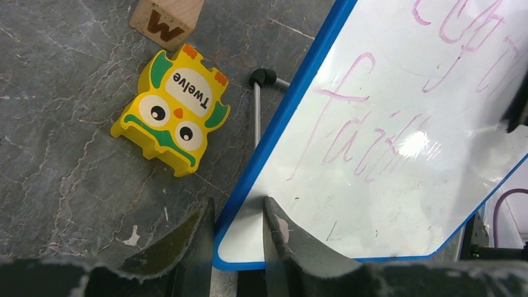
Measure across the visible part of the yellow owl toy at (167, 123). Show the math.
Physical size ≈ 6.6 cm
Edge pixels: (147, 158), (202, 64)
Apparent size = √((202 - 147)² + (158 - 64)²) = 109 px
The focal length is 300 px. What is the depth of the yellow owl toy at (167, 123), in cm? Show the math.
Distance from the camera = focal length · physical size / apparent size = 300 · 6.6 / 109 = 18.2 cm
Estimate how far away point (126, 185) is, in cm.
16.0
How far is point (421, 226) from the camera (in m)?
0.251
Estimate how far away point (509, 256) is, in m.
0.416
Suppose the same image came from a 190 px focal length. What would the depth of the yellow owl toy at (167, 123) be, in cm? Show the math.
Distance from the camera = focal length · physical size / apparent size = 190 · 6.6 / 109 = 11.5 cm
